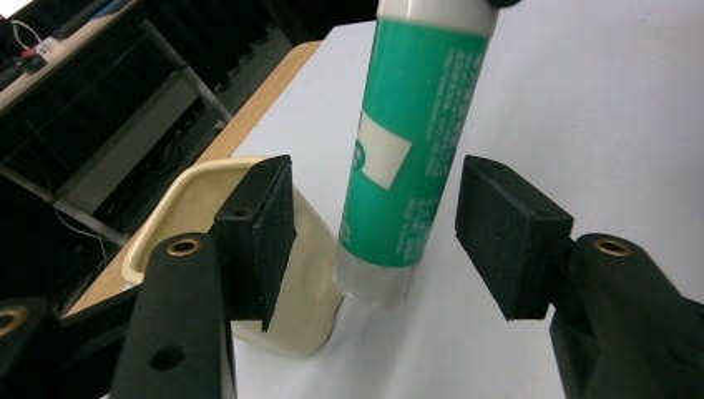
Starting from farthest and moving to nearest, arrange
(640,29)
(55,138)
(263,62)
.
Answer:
1. (263,62)
2. (55,138)
3. (640,29)

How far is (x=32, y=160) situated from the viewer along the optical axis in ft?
4.938

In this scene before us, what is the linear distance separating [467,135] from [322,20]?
1.287 m

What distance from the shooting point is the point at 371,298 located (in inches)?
3.96

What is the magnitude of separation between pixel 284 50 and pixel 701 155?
2.336 meters

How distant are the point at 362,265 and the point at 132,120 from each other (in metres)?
1.800

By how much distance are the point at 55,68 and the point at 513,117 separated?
3.566ft

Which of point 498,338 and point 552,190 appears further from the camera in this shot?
point 552,190

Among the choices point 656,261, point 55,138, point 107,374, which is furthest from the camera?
point 55,138

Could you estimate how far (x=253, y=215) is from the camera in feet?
0.254

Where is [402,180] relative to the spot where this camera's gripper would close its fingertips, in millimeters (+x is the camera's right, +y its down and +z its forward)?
(8, 0, -20)

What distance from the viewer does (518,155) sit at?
25.8 cm

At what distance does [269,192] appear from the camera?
0.297 feet

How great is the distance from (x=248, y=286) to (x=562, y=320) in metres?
0.068

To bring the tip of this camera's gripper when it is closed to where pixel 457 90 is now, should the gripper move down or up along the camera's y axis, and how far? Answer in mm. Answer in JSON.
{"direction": "up", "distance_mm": 20}

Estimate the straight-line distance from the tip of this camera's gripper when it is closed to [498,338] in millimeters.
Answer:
138

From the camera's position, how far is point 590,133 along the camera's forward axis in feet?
0.797

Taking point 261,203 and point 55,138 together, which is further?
point 55,138

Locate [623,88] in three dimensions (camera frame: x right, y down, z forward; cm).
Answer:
(19.2, -7.8, 25.3)

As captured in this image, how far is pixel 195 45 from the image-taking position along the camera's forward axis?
210.3cm

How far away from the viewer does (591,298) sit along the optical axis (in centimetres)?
6.5

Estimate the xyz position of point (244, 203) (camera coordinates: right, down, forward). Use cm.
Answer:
(-2.5, 0.1, 8.3)

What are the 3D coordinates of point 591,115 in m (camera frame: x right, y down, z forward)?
(0.168, -0.059, 0.251)

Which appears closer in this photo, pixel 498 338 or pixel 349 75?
pixel 498 338

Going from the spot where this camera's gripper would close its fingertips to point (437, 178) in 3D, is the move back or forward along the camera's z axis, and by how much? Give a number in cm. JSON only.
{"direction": "back", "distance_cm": 1.8}

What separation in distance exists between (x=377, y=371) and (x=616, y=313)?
176 millimetres

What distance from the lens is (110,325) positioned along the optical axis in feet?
0.234
